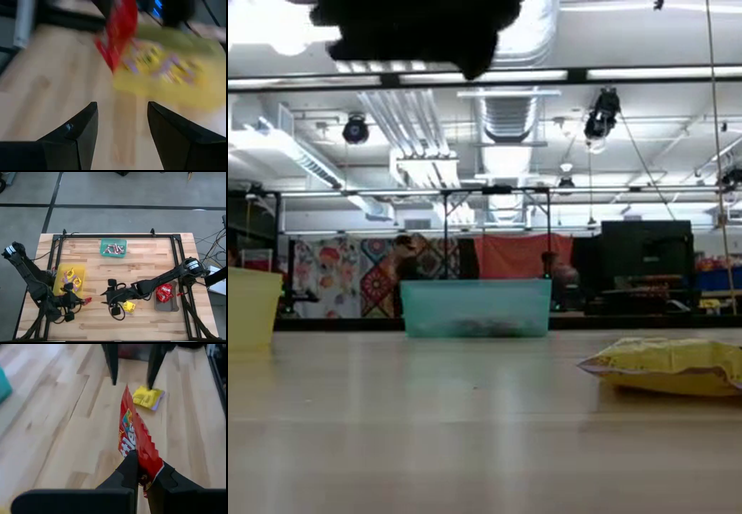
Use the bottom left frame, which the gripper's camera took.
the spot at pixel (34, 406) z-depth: 393 mm
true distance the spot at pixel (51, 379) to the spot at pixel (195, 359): 457 mm
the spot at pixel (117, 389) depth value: 415 mm
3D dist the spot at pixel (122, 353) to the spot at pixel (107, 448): 332 mm
